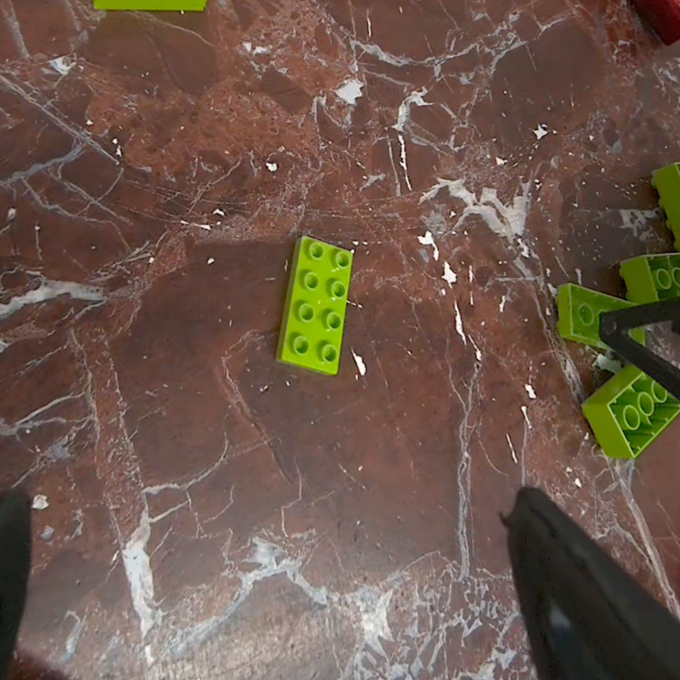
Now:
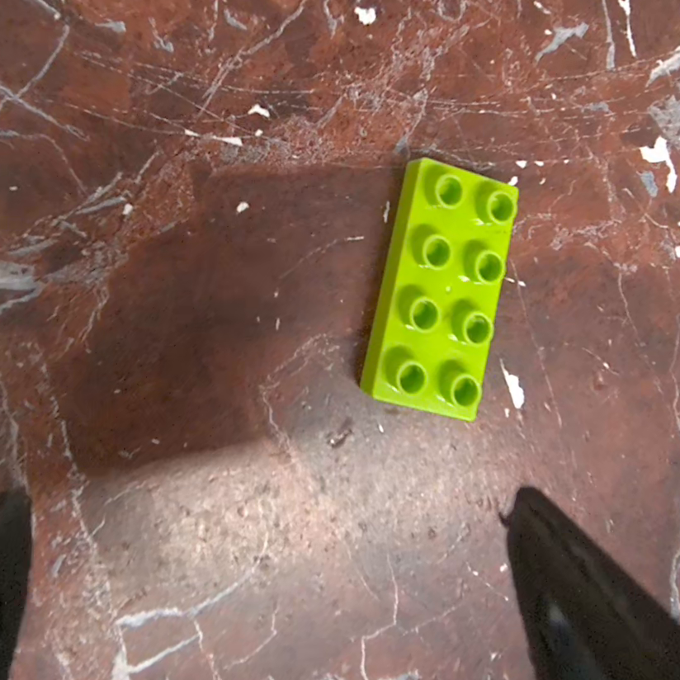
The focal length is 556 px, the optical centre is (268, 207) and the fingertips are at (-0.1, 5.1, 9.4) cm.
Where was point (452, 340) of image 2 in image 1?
[322, 328]
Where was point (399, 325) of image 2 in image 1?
[294, 320]
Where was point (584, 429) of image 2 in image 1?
[400, 388]
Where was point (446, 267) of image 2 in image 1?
[317, 289]
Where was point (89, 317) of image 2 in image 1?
[131, 316]
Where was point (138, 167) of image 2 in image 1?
[157, 238]
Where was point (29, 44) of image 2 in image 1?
[103, 176]
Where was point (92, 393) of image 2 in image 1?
[131, 357]
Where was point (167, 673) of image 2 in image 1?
[171, 524]
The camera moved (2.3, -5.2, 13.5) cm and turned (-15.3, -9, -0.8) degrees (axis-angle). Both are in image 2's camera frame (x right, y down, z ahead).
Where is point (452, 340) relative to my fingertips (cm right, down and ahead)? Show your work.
Match in image 1: (322, 328)
Lens distortion: small
With the camera's turn undone = (322, 328) rotated by (15.3, 9, 0.8) degrees = (410, 180)
Parallax in y = 180 − 340 = -160 px
Pixels from centre = 180 − 207 = -27 px
Depth = (focal length × move down − pixels from centre × move ahead) / parallax = (556 × (-5.2) − (-27) × 13.5) / (-160) = (-2891.2 − (-364.5)) / (-160) = -2526.7 / (-160) = 15.8 cm
Right of the camera ≈ 5.2 cm
Down from the camera ≈ 3.5 cm
From the fingertips = (right, down, depth) − fingertips = (5.2, 3.5, 15.8) − (-0.1, 5.1, 9.4) = (5.3, -1.6, 6.4) cm
Between the fingers? no
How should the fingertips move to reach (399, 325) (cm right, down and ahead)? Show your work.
Match in image 1: (294, 320)
Lens distortion: small
With the camera's turn undone = (294, 320) rotated by (15.3, 9, 0.8) degrees = (382, 171)
Parallax in y = 171 − 325 = -154 px
Pixels from centre = 171 − 207 = -36 px
Depth = (focal length × move down − pixels from centre × move ahead) / parallax = (556 × (-5.2) − (-36) × 13.5) / (-154) = (-2891.2 − (-486)) / (-154) = -2405.2 / (-154) = 15.6 cm
Right of the camera ≈ 3.7 cm
Down from the camera ≈ 3.1 cm
From the fingertips = (right, down, depth) − fingertips = (3.7, 3.1, 15.6) − (-0.1, 5.1, 9.4) = (3.8, -2.0, 6.2) cm
Between the fingers? no
